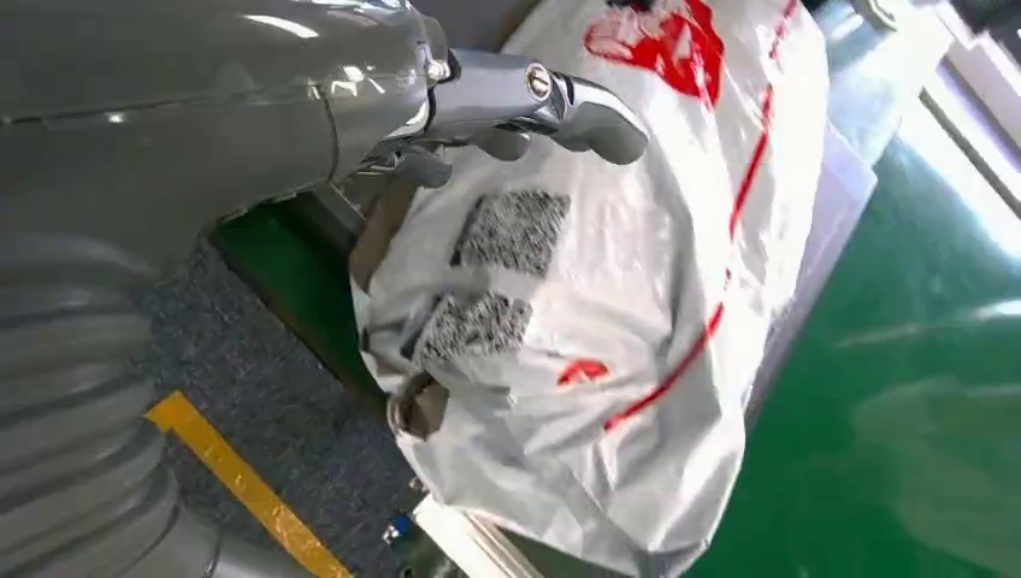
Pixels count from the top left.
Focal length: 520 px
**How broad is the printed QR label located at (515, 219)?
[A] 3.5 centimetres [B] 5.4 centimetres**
A

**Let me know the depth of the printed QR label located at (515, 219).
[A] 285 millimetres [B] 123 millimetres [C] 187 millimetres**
C

